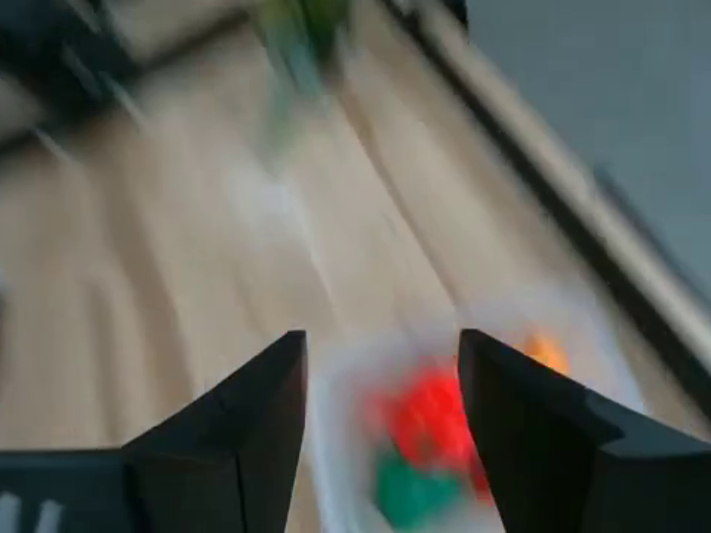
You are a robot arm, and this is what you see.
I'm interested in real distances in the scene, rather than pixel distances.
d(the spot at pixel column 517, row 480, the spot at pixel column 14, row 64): 0.643 metres
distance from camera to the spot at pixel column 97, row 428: 0.399 metres
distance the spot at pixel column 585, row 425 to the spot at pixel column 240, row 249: 0.399 metres
